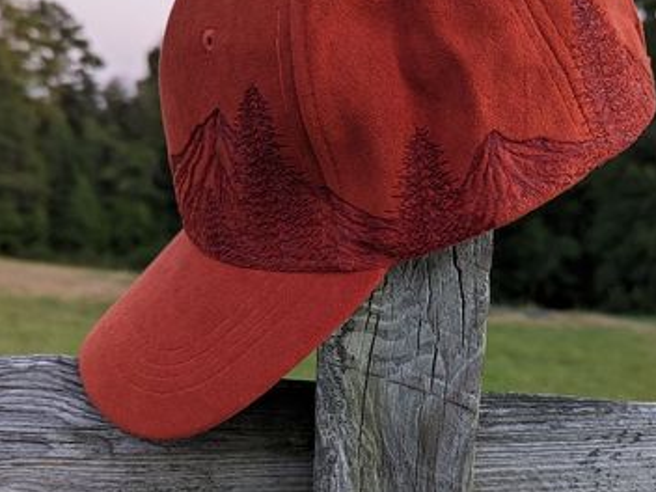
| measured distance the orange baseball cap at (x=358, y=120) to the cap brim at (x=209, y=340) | 10 cm |
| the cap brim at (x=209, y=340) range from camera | 47 cm |
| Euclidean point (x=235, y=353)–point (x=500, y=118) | 13 cm |
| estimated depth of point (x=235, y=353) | 47 cm |
